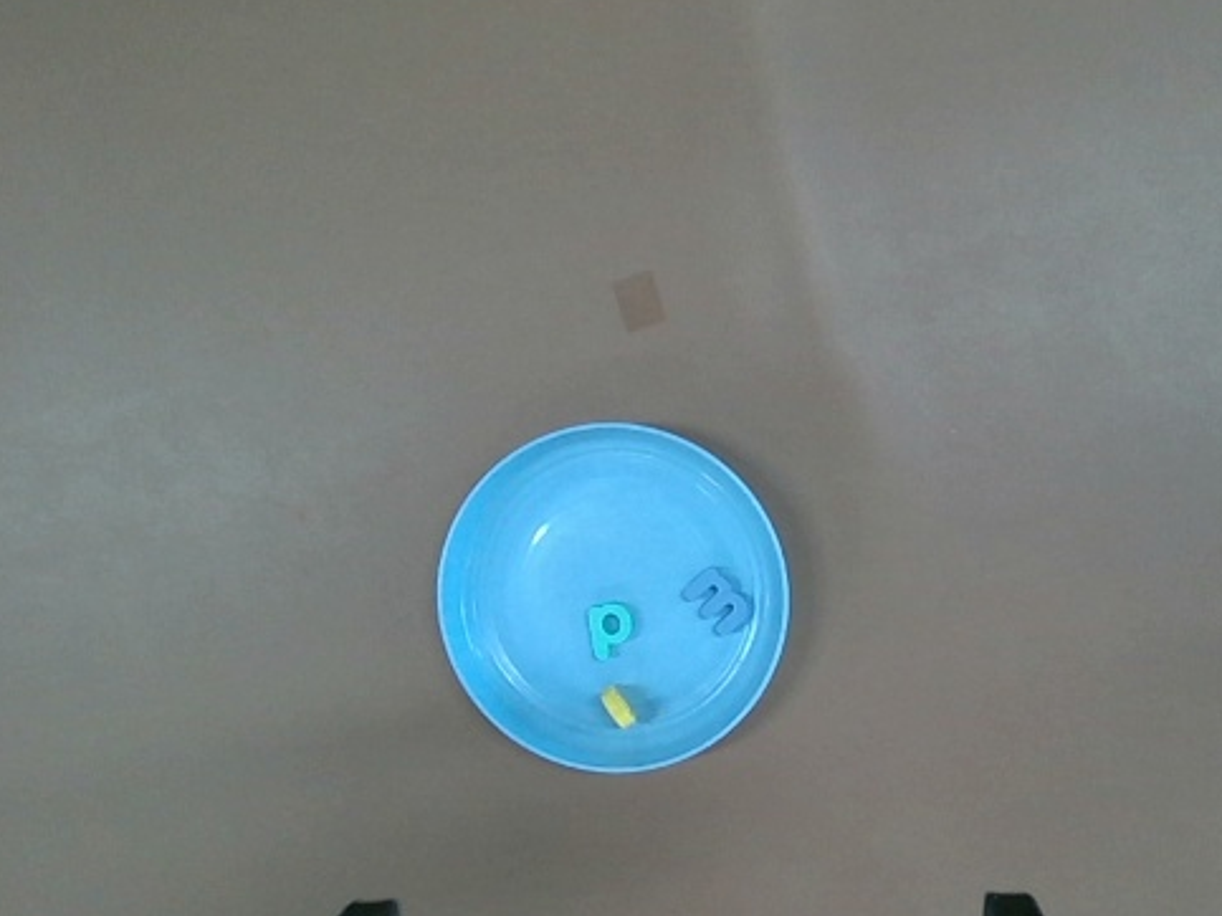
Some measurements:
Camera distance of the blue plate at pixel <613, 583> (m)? 0.569 metres
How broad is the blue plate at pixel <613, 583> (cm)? 19.7 centimetres
